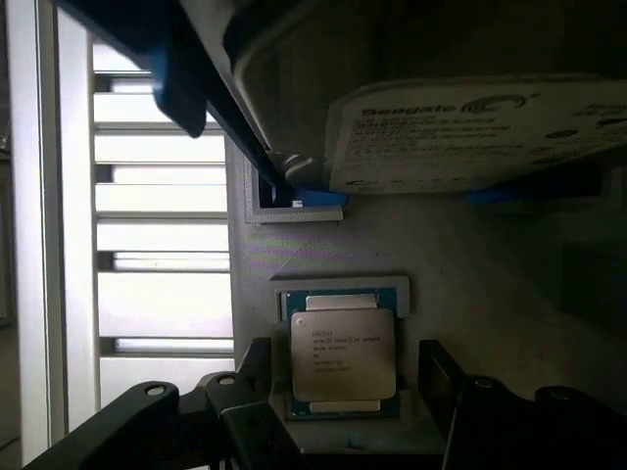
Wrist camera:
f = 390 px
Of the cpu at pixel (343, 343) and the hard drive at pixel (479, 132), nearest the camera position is the hard drive.
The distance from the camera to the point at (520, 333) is 167 millimeters.
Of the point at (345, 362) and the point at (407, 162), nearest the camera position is the point at (407, 162).
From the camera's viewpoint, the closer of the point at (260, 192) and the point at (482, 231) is the point at (260, 192).
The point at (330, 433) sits 168 millimeters from the camera.
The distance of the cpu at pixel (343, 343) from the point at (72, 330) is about 126 millimeters.
